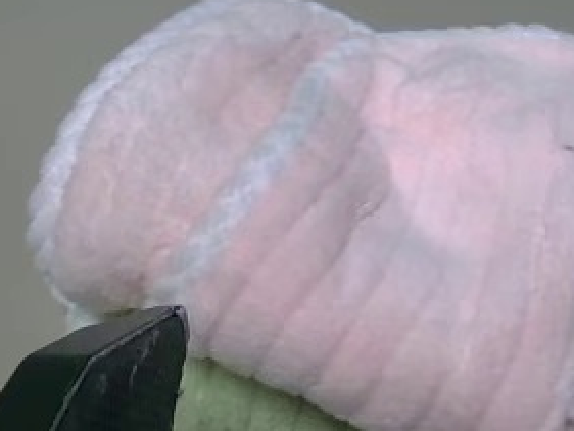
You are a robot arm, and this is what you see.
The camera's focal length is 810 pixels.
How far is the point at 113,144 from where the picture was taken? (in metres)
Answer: 0.19 m
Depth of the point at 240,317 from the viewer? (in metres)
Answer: 0.18 m
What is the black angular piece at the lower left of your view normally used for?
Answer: Gripping objects
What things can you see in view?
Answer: Pink cloth, black gripper finger, green item
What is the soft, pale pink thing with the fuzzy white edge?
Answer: It is a folded piece of cloth, which looks like a towel.
